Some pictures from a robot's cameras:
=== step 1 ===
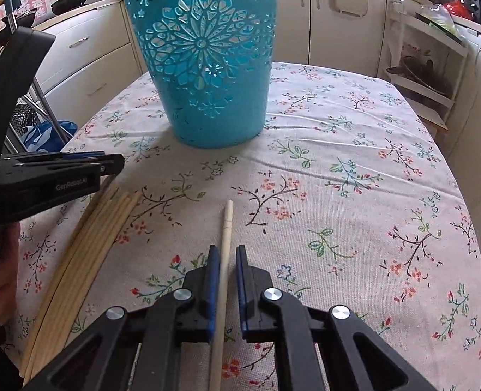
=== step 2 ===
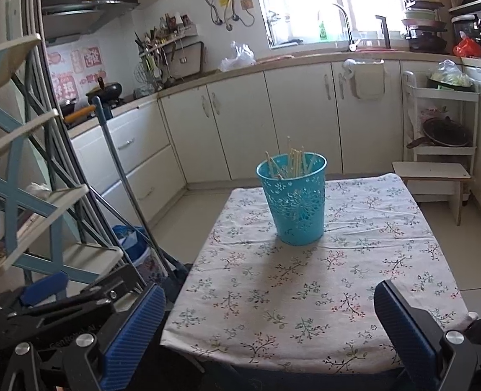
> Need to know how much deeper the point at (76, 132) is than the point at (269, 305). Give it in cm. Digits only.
66.3
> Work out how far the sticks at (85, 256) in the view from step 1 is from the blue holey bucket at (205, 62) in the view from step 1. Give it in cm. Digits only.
16.5
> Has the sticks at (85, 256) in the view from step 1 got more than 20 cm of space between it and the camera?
no
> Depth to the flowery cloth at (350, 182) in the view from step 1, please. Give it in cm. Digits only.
16.2
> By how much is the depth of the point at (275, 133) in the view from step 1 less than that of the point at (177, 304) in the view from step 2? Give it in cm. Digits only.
23.1
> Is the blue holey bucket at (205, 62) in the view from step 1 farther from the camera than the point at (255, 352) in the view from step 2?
no
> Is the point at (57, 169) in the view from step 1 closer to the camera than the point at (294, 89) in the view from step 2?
yes
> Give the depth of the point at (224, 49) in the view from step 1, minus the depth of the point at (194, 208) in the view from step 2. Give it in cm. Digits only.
-158.8
